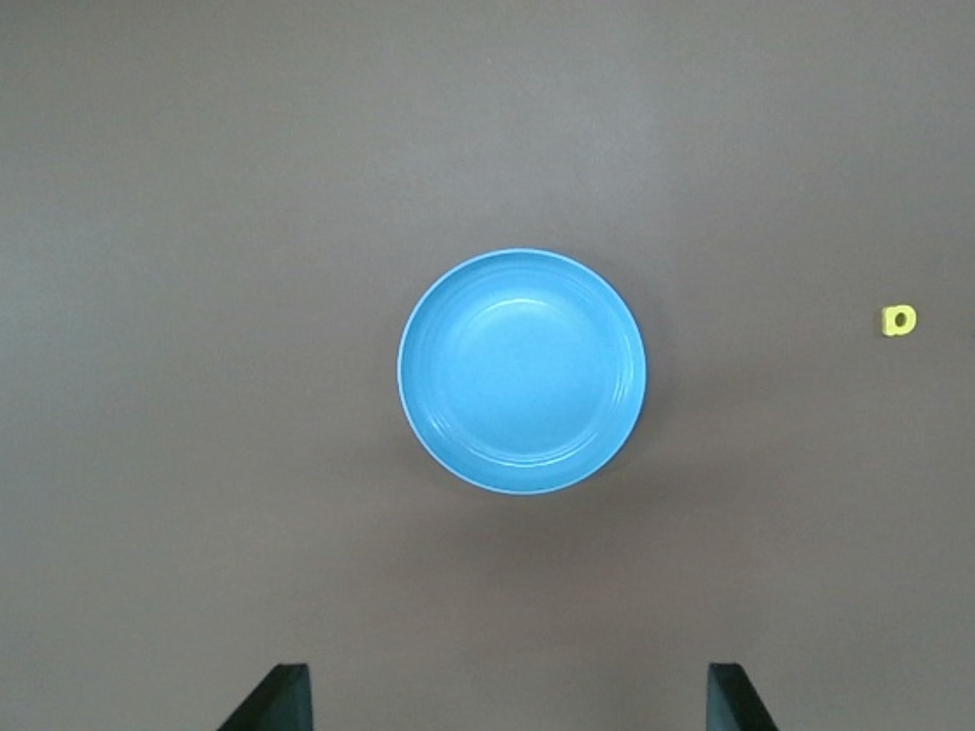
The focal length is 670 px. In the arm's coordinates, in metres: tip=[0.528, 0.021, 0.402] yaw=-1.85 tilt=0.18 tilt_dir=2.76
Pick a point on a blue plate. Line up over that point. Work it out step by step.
Blue plate: at (523, 351)
Spot straight below the gripper: (549, 373)
Offset right in the image: about -0.020 m
Offset up in the image: about 0.019 m
Image right, in the arm's axes = (cos(yaw), sin(yaw)) = (cos(-1.85), sin(-1.85)) = (-0.276, -0.961)
Image up, in the arm's axes = (-sin(yaw), cos(yaw)) = (0.961, -0.276)
Move = offset right * image right + offset up * image up = -0.020 * (-0.276, -0.961) + 0.019 * (0.961, -0.276) = (0.024, 0.014) m
Goal = tip + move = (0.528, 0.021) + (0.024, 0.014) = (0.552, 0.035) m
Distance to move = sqrt(0.024^2 + 0.014^2) = 0.028 m
Lined up before moving (within 0.02 m)? 0.028 >= 0.02, so no
